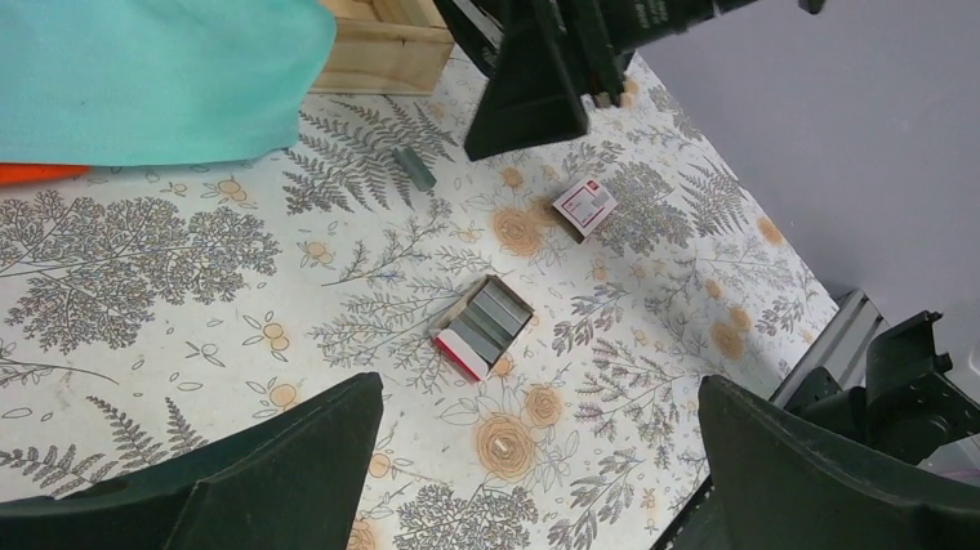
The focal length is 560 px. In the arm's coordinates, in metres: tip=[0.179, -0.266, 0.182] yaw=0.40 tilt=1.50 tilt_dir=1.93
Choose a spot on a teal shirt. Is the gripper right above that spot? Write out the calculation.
Teal shirt: at (150, 83)
Going straight down, the gripper lands at: (366, 527)
Gap right in the picture ~ -0.162 m
Gap up in the picture ~ 0.192 m
Picture right, in the arm's axes = (cos(yaw), sin(yaw)) = (cos(0.40), sin(0.40)) = (0.921, 0.389)
Picture up, in the arm's axes = (-sin(yaw), cos(yaw)) = (-0.389, 0.921)
Move = gap right * picture right + gap up * picture up = -0.162 * (0.921, 0.389) + 0.192 * (-0.389, 0.921) = (-0.224, 0.114) m
Goal = tip + move = (0.179, -0.266) + (-0.224, 0.114) = (-0.045, -0.152) m
Length of the move = sqrt((-0.224)**2 + 0.114**2) = 0.251 m
Lined up (within 0.02 m)? 0.251 >= 0.02, so no
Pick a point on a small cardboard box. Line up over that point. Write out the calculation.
Small cardboard box: at (453, 347)
Going straight down, the gripper lands at: (366, 527)
Gap right in the picture ~ 0.030 m
Gap up in the picture ~ 0.107 m
Picture right, in the arm's axes = (cos(yaw), sin(yaw)) = (cos(0.40), sin(0.40)) = (0.921, 0.389)
Picture up, in the arm's axes = (-sin(yaw), cos(yaw)) = (-0.389, 0.921)
Move = gap right * picture right + gap up * picture up = 0.030 * (0.921, 0.389) + 0.107 * (-0.389, 0.921) = (-0.014, 0.110) m
Goal = tip + move = (0.179, -0.266) + (-0.014, 0.110) = (0.165, -0.156) m
Length of the move = sqrt((-0.014)**2 + 0.110**2) = 0.111 m
Lined up before the move (within 0.02 m)? 0.111 >= 0.02, so no
